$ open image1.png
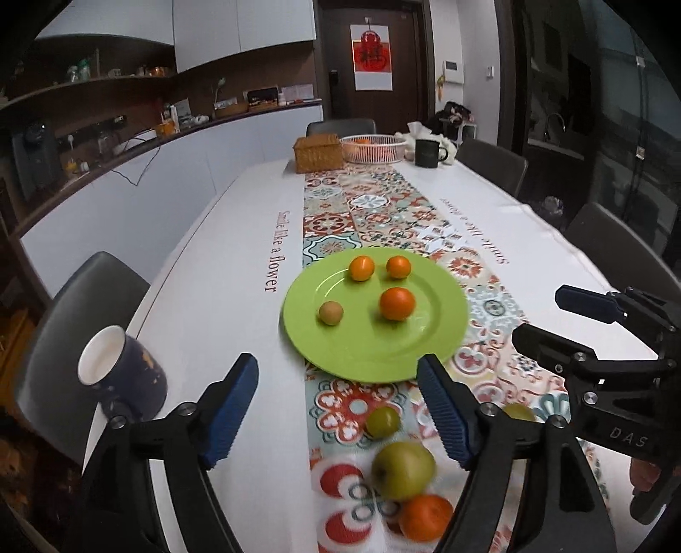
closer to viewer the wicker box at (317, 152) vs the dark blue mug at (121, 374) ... dark blue mug
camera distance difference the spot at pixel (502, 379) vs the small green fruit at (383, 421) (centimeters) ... 3.3
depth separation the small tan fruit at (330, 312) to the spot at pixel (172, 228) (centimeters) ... 86.0
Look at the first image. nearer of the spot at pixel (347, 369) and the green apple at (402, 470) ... green apple at (402, 470)
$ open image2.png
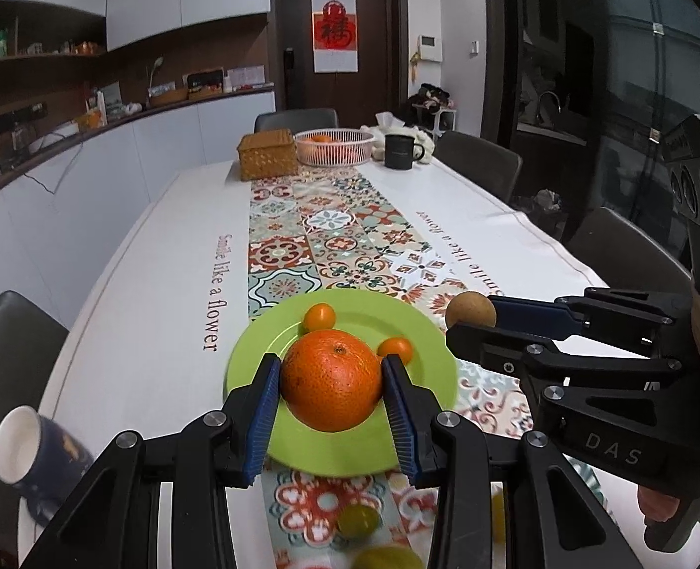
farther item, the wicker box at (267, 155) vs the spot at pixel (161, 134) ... spot at pixel (161, 134)
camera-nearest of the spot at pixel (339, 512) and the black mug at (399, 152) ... spot at pixel (339, 512)
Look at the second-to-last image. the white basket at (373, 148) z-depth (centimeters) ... 78.2
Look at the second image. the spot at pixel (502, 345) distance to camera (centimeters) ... 11.6
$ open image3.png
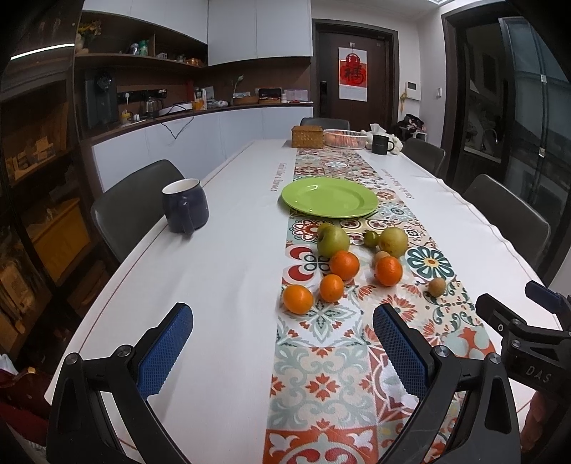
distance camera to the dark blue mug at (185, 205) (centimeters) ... 34.3
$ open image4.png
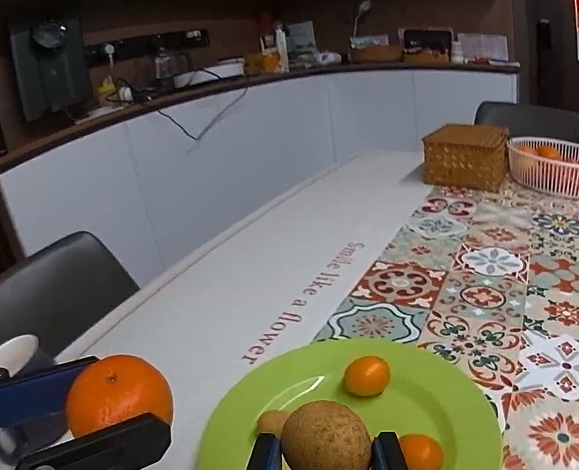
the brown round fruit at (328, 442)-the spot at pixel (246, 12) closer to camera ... brown round fruit at (328, 442)
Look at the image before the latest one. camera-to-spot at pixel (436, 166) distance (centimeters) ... 74.0
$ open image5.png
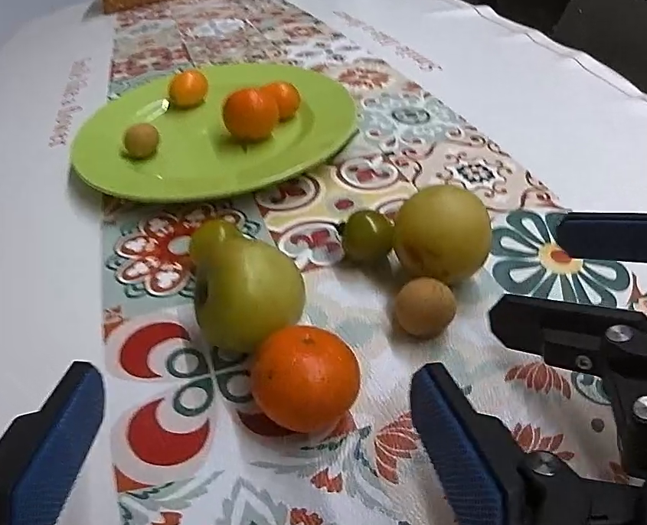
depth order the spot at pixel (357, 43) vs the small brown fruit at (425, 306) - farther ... spot at pixel (357, 43)
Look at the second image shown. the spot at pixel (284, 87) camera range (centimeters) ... 180.8
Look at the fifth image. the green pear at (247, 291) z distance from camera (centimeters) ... 17.7
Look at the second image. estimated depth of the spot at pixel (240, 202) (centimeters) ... 64.0
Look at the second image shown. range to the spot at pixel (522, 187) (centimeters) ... 190.2
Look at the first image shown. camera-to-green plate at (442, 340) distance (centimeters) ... 25.3
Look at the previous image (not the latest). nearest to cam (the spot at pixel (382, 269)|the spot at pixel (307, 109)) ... spot at pixel (382, 269)
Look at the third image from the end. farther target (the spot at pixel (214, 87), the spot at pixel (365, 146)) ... spot at pixel (214, 87)
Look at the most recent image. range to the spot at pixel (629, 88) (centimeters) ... 44.0
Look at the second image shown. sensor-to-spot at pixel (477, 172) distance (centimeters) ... 77.2
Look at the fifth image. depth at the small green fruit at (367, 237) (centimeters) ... 23.1
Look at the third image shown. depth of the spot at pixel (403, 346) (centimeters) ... 7.5
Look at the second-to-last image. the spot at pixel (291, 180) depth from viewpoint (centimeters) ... 173.9
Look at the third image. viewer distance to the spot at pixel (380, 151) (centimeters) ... 94.2
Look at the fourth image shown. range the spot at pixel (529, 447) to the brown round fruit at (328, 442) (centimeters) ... 23.5
